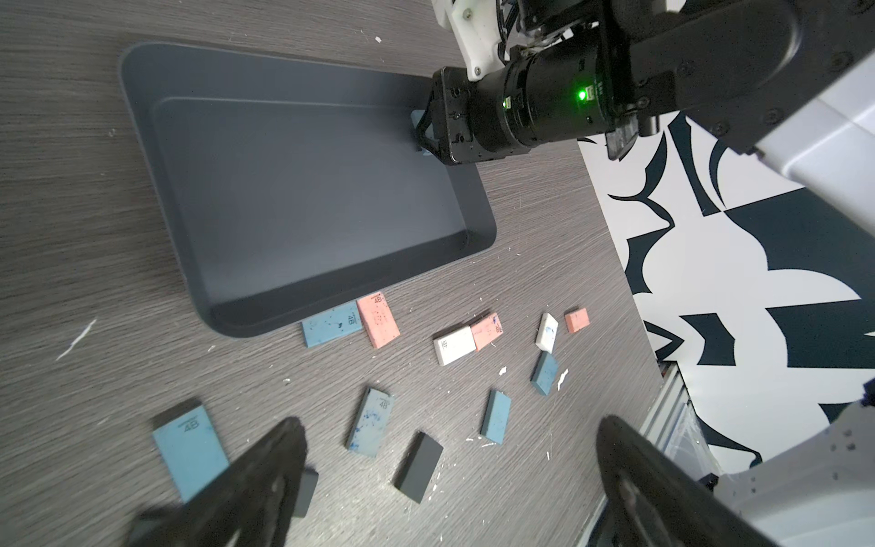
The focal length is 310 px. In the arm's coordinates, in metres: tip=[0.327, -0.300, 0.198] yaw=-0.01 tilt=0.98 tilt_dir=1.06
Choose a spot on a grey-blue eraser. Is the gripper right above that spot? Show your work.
Grey-blue eraser: pixel (493, 428)
Where the gripper would land: (306, 404)
Offset right in the image ≈ 0.188 m
Offset up in the image ≈ -0.028 m
Image right, in the arm's axes = (cos(yaw), sin(yaw)) = (cos(-0.01), sin(-0.01)) = (1.000, -0.010)
Image up, in the arm's axes = (-sin(yaw), cos(yaw)) = (0.010, 1.000)
Move = offset right × image right + offset up × image up = 0.188 × (1.000, -0.010) + (-0.028) × (0.010, 1.000) = (0.188, -0.030) m
Target = tip + move = (0.327, -0.300) + (0.188, -0.030) = (0.515, -0.330) m
Length of the move = √(0.188² + (-0.030)²) = 0.190 m
Lined up (within 0.02 m)? 0.190 ≥ 0.02, so no
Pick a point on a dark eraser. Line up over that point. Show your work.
Dark eraser: pixel (424, 456)
Where the gripper would land: (306, 404)
Offset right in the image ≈ 0.102 m
Offset up in the image ≈ -0.043 m
Image right, in the arm's axes = (cos(yaw), sin(yaw)) = (cos(-0.01), sin(-0.01)) = (1.000, -0.010)
Image up, in the arm's axes = (-sin(yaw), cos(yaw)) = (0.010, 1.000)
Move = offset right × image right + offset up × image up = 0.102 × (1.000, -0.010) + (-0.043) × (0.010, 1.000) = (0.102, -0.044) m
Target = tip + move = (0.327, -0.300) + (0.102, -0.044) = (0.429, -0.344) m
Length of the move = √(0.102² + (-0.044)²) = 0.111 m
Lined up before the move (within 0.02 m)? 0.111 ≥ 0.02, so no
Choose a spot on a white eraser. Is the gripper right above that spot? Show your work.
White eraser: pixel (454, 346)
Where the gripper would land: (306, 404)
Offset right in the image ≈ 0.135 m
Offset up in the image ≈ 0.047 m
Image right, in the arm's axes = (cos(yaw), sin(yaw)) = (cos(-0.01), sin(-0.01)) = (1.000, -0.010)
Image up, in the arm's axes = (-sin(yaw), cos(yaw)) = (0.010, 1.000)
Move = offset right × image right + offset up × image up = 0.135 × (1.000, -0.010) + 0.047 × (0.010, 1.000) = (0.135, 0.046) m
Target = tip + move = (0.327, -0.300) + (0.135, 0.046) = (0.462, -0.254) m
Length of the move = √(0.135² + 0.046²) = 0.143 m
Lined up (within 0.02 m)? 0.143 ≥ 0.02, so no
